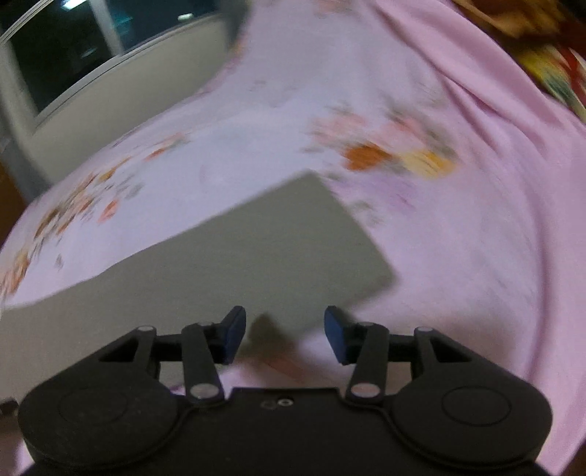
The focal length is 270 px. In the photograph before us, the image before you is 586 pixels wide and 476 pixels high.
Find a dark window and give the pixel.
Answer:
[73,48]

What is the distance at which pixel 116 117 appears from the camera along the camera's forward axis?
1454 mm

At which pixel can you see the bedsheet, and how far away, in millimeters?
[476, 219], 191 millimeters

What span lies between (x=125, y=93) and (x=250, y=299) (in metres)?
1.942

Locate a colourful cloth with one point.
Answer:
[549, 62]

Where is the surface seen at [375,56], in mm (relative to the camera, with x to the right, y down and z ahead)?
(121, -264, 295)

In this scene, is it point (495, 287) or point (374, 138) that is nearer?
point (495, 287)

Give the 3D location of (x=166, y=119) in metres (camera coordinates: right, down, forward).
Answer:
(-0.415, -0.440, 0.793)

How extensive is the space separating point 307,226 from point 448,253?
0.121 meters

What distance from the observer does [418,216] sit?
0.211 metres

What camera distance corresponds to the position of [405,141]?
0.294 metres

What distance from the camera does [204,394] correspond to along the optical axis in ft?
0.179

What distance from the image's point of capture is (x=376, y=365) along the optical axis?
0.068 metres

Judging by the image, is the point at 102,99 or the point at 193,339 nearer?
the point at 193,339

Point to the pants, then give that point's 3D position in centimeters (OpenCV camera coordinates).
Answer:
[256, 249], at (-2.8, 0.1, 23.8)

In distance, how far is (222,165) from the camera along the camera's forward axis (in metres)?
0.371

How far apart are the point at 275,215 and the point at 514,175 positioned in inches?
10.15

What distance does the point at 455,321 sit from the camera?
145 millimetres

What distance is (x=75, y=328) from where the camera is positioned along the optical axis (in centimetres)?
22.9

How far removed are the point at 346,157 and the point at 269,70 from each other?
35.5cm

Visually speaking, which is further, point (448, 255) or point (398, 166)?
point (398, 166)
